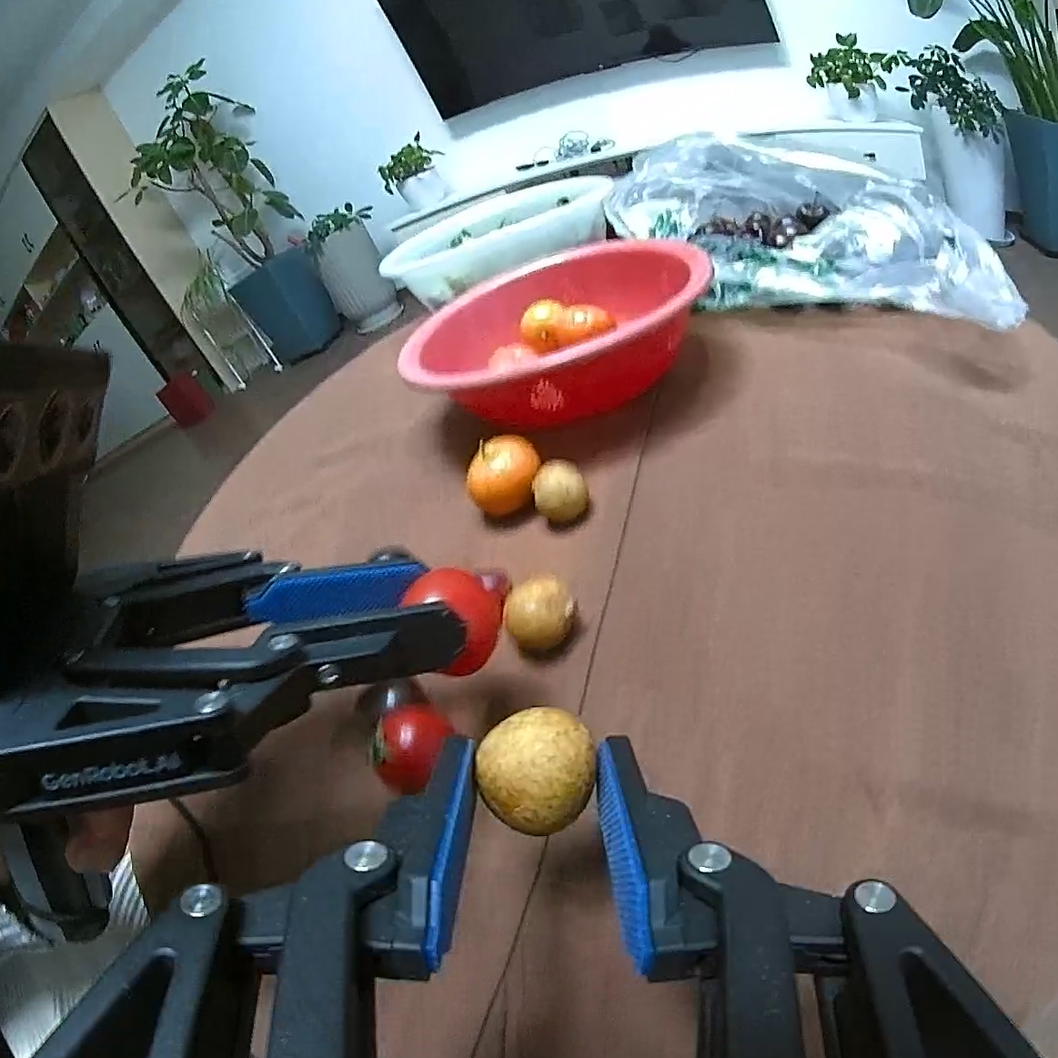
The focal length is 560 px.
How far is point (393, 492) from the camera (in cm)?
32.8
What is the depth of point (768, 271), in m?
0.272
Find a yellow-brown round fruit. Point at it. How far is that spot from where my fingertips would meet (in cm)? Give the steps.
Where the fingertips would meet: at (539, 766), depth ≈ 12.9 cm
Yellow-brown round fruit: at (535, 770), depth ≈ 10.9 cm
Ahead = object depth - fingertip depth = 10.9 - 12.9 = -2.0 cm
Right of the fingertips ≈ -0.1 cm
Down from the fingertips ≈ -0.5 cm
Total distance = √(ahead² + right² + down²) = √((-2.0)² + (-0.1)² + (-0.5)²) = 2.1 cm
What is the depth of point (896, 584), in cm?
17.1
